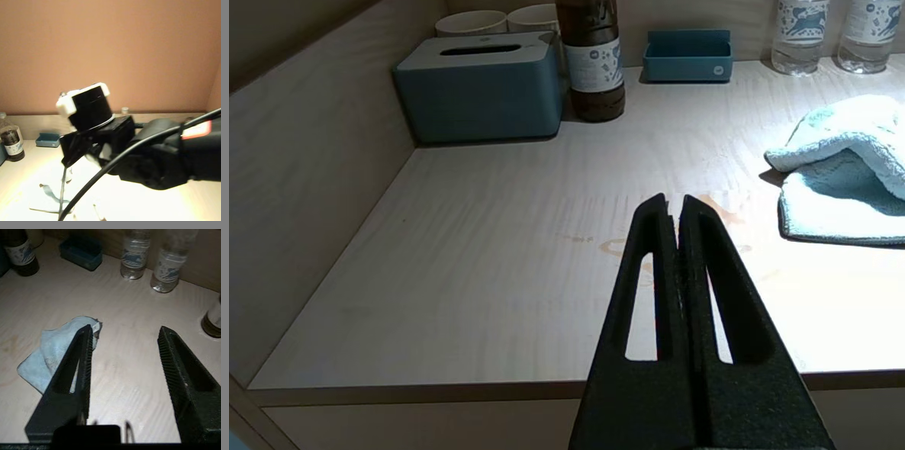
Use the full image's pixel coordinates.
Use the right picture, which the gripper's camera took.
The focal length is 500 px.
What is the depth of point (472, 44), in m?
0.560
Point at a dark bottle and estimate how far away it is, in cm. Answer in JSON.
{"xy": [594, 42], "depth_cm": 52.5}
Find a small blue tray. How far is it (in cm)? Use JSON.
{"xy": [687, 55], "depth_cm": 67.5}
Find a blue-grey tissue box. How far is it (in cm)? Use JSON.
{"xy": [480, 88], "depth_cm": 51.8}
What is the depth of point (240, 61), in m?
0.341
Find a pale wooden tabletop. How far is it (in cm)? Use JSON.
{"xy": [506, 270], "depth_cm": 39.9}
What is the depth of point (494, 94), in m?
0.522
